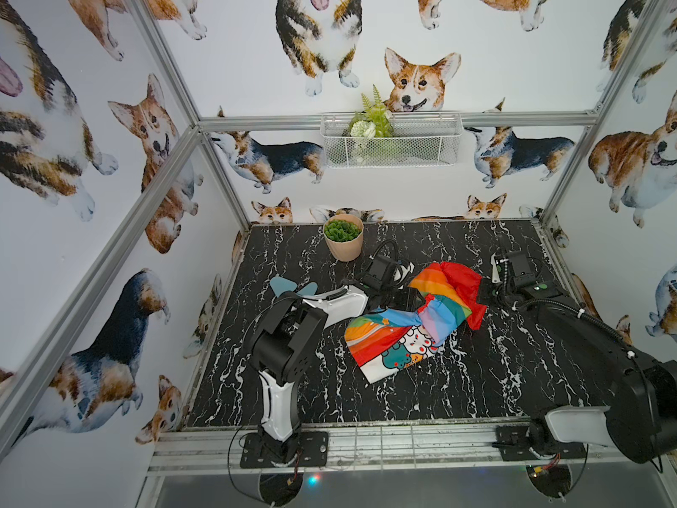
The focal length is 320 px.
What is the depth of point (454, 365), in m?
0.89
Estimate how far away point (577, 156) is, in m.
1.04
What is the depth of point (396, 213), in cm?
126.7
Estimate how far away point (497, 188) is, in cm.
117.6
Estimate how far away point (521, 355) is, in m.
0.90
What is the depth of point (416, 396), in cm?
83.1
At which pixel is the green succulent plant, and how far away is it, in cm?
(338, 231), 104.0 cm
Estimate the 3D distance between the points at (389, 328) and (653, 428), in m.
0.61
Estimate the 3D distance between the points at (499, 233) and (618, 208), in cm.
38.3
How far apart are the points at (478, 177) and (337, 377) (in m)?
0.81
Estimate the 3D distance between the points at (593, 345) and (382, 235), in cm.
81.1
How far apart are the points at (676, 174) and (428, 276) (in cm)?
65.5
